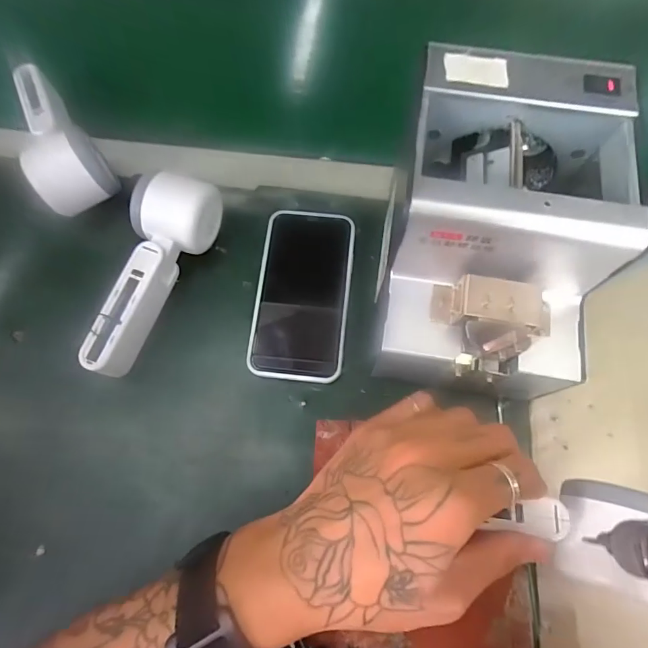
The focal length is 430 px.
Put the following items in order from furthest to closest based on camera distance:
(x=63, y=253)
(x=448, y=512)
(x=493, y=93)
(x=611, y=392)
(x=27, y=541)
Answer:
1. (x=63, y=253)
2. (x=611, y=392)
3. (x=27, y=541)
4. (x=493, y=93)
5. (x=448, y=512)

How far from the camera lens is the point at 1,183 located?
39.4cm

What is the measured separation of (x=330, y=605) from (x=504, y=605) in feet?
0.40

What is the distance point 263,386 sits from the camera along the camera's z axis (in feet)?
1.11

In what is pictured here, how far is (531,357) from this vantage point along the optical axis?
26.5cm

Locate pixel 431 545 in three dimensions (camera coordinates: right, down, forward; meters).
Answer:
(0.048, 0.098, 0.192)

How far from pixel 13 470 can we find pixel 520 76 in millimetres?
430

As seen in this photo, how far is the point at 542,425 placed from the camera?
332mm

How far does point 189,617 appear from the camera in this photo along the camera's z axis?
20.3 centimetres

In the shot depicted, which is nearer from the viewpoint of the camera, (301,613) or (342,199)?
(301,613)

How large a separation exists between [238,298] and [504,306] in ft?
0.68

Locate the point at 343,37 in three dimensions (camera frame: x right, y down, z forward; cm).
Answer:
(6.0, -89.5, 135.7)

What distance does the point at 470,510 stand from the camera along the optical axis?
7.76 inches

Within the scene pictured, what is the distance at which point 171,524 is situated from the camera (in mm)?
303

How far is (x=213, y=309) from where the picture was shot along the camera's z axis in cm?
35.9

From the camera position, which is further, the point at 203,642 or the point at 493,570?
the point at 493,570

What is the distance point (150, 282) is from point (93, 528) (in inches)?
7.10

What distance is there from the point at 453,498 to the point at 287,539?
0.275 ft

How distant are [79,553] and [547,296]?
360mm

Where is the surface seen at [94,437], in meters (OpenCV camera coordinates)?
(-0.174, 0.086, 0.328)

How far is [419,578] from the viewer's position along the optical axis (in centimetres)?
19.2

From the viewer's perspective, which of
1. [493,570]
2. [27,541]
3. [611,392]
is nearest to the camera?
[493,570]
